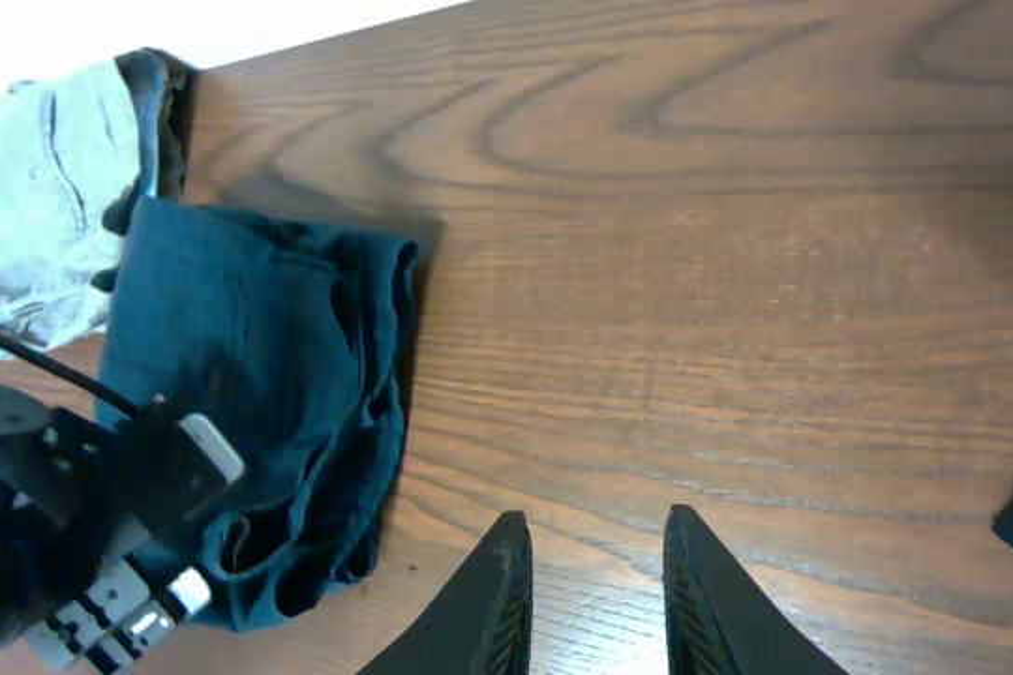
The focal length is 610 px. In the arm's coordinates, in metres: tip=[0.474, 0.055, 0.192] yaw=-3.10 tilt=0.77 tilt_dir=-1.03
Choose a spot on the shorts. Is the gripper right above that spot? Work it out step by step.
Shorts: at (261, 375)
Spot straight below the gripper: (782, 507)
Gap right in the image ≈ -0.275 m
Gap up in the image ≈ 0.068 m
Image right, in the arm's axes = (cos(yaw), sin(yaw)) = (cos(-3.10), sin(-3.10)) = (-0.999, -0.042)
Image up, in the arm's axes = (-sin(yaw), cos(yaw)) = (0.042, -0.999)
Move = gap right * image right + gap up * image up = -0.275 * (-0.999, -0.042) + 0.068 * (0.042, -0.999) = (0.278, -0.056) m
New position = tip + move = (0.474, 0.055) + (0.278, -0.056) = (0.752, -0.001) m
Length of the move = sqrt(0.278^2 + (-0.056)^2) = 0.284 m
Lined up (within 0.02 m)? 0.284 >= 0.02, so no
